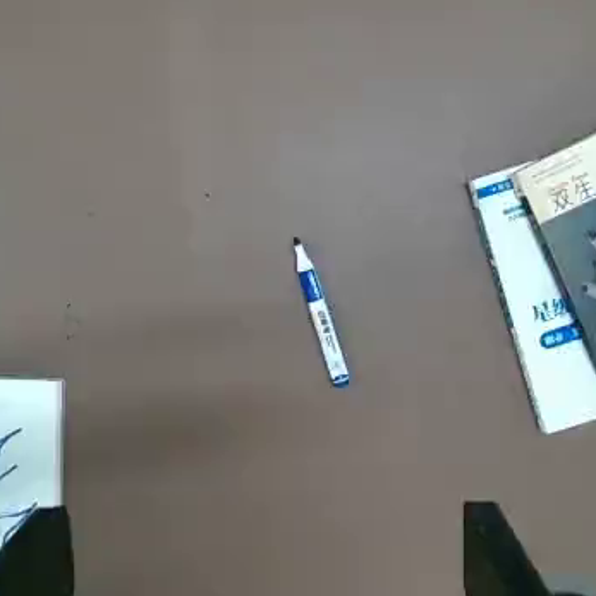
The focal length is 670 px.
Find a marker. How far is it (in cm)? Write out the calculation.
Pixel: (323, 313)
Edge pixels: (296, 237), (343, 387)
Apparent size = √((343 − 296)² + (387 − 237)²) = 157 px
Physical size ≈ 13.8 cm
Depth = focal length × physical size ÷ apparent size = 670 × 13.8 ÷ 157 = 58.9 cm
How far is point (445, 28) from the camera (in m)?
0.586
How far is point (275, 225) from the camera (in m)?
0.588
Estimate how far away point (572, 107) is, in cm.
59.3
